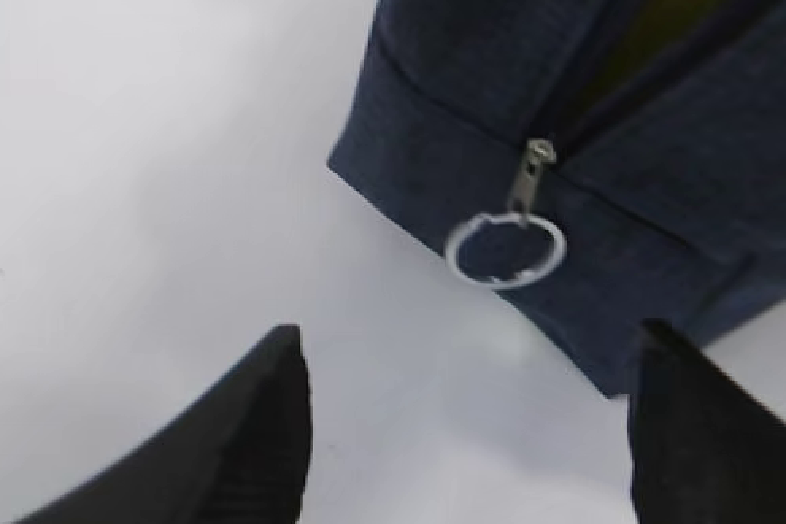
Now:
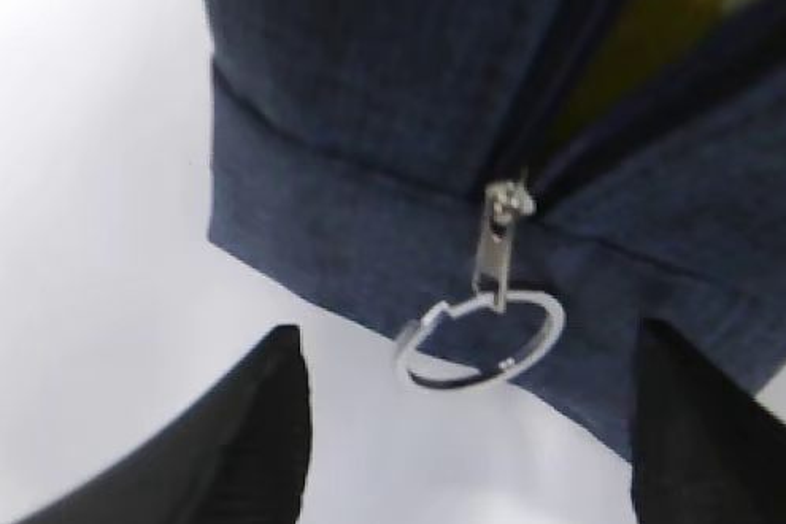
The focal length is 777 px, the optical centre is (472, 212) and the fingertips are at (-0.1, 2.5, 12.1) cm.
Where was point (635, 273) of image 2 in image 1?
[614, 219]
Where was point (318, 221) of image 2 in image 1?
[417, 151]
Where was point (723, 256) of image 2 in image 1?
[668, 209]
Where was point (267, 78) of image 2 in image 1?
[412, 49]
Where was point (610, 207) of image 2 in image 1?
[602, 167]
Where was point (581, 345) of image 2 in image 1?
[574, 272]
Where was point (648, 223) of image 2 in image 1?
[624, 182]
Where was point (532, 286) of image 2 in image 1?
[547, 217]
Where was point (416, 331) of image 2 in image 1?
[465, 228]
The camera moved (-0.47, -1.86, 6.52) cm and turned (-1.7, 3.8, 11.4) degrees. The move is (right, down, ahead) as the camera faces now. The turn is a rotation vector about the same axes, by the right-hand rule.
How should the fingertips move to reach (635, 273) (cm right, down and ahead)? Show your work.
Same point in image 1: (614, 219)
Lens distortion: small
With the camera's turn undone = (614, 219) rotated by (1.7, -3.8, -11.4) degrees = (558, 173)
Disparity in y = 173 − 273 = -100 px
Pixels from centre = 173 − 212 = -39 px
Depth = (focal length × move down − pixels from centre × move ahead) ÷ disparity = (777 × (-1.86) − (-39) × 6.52) ÷ (-100) = (-1445.22 − (-254.28)) ÷ (-100) = -1190.94 ÷ (-100) = 11.9 cm
Right of the camera = (x − centre x) × depth ÷ focal length = (635 − 472) × 11.9 ÷ 777 = 2.5 cm
Down from the camera = (y − centre y) × depth ÷ focal length = (273 − 212) × 11.9 ÷ 777 = 0.9 cm
Offset = (right, down, depth) − fingertips = (2.5, 0.9, 11.9) − (-0.1, 2.5, 12.1) = (2.6, -1.6, -0.2) cm
Between the fingers? maybe
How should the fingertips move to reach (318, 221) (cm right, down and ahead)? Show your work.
Same point in image 1: (417, 151)
Lens distortion: small
With the camera's turn undone = (417, 151) rotated by (1.7, -3.8, -11.4) degrees = (352, 145)
Disparity in y = 145 − 221 = -76 px
Pixels from centre = 145 − 212 = -67 px
Depth = (focal length × move down − pixels from centre × move ahead) ÷ disparity = (777 × (-1.86) − (-67) × 6.52) ÷ (-76) = (-1445.22 − (-436.84)) ÷ (-76) = -1008.38 ÷ (-76) = 13.3 cm
Right of the camera = (x − centre x) × depth ÷ focal length = (318 − 472) × 13.3 ÷ 777 = -2.6 cm
Down from the camera = (y − centre y) × depth ÷ focal length = (221 − 212) × 13.3 ÷ 777 = 0.2 cm
Offset = (right, down, depth) − fingertips = (-2.6, 0.2, 13.3) − (-0.1, 2.5, 12.1) = (-2.5, -2.3, 1.2) cm
Between the fingers? no
